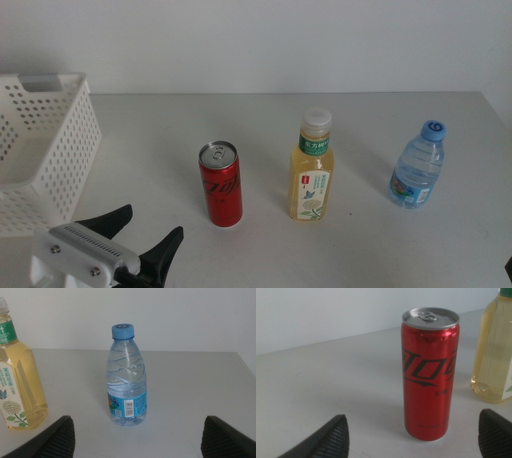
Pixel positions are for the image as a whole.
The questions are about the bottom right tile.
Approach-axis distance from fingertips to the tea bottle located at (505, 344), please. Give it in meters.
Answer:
0.168
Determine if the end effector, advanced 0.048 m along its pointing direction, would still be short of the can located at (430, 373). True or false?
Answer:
true
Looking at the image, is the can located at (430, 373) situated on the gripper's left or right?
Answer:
right
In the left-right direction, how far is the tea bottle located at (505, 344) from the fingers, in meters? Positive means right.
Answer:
0.120
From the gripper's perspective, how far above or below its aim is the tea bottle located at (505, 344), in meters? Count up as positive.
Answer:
0.003
